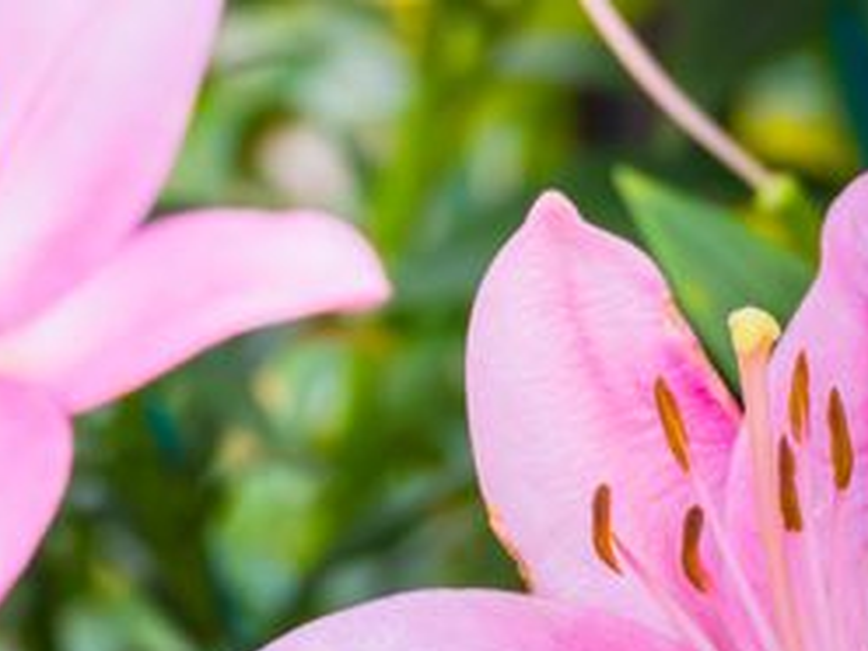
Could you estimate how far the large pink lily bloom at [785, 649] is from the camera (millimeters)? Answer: Approx. 662 millimeters.
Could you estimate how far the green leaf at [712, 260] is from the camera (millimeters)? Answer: Approx. 769 millimeters.
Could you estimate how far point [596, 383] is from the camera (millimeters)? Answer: Approx. 660 millimeters.
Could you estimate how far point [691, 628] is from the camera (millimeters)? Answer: Approx. 657 millimeters.
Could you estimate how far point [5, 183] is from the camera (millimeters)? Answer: Approx. 732 millimeters.
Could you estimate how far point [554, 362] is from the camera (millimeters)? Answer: Approx. 657 millimeters.
